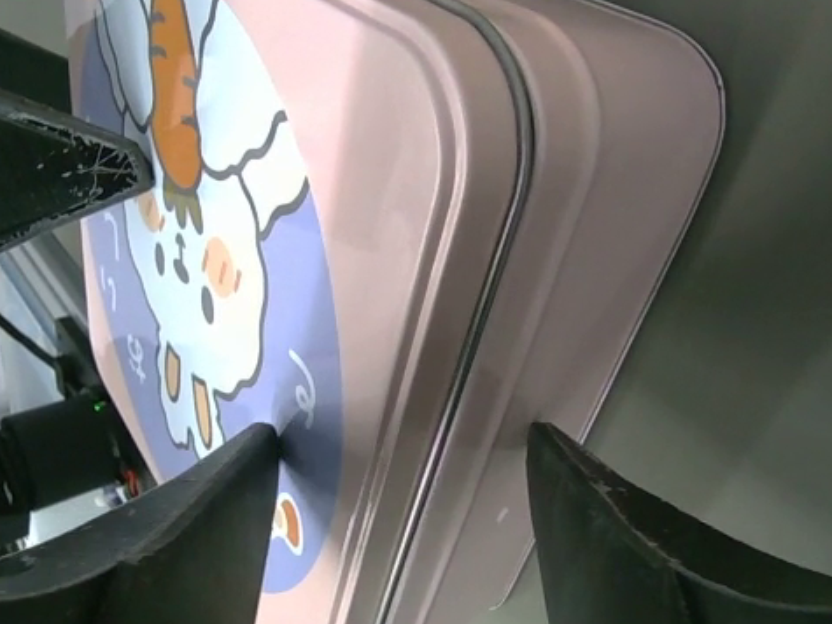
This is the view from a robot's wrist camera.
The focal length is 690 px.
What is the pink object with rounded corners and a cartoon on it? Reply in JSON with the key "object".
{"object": "tin"}
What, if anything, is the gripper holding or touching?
The gripper appears to be holding a pink tin.
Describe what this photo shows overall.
This is a close-up view past dark gripper fingers, with a pink tin filling much of the frame. A cartoon picture decorates the tin, and a plain grey-green surface is on the right. Some dark equipment can be seen at the lower left.
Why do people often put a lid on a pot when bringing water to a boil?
A lid keeps heat and steam in, so the water boils faster.
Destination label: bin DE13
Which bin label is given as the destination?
The destination label is DE13.
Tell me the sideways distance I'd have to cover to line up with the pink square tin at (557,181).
0.9 inches right
